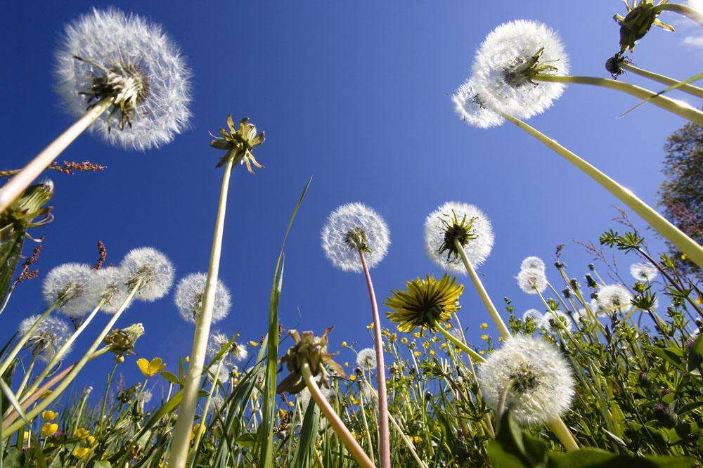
In this image, is the green plant stem near (x=335, y=419) over 10 cm away from the camera? Format: JSON Answer: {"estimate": true}
In this image, is the spot at (x=314, y=355) over 46 cm away from the camera? Format: JSON Answer: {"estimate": false}
The spot at (x=314, y=355) to the green plant stem near (x=335, y=419), how far in cm? Format: JSON Answer: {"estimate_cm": 4.4}
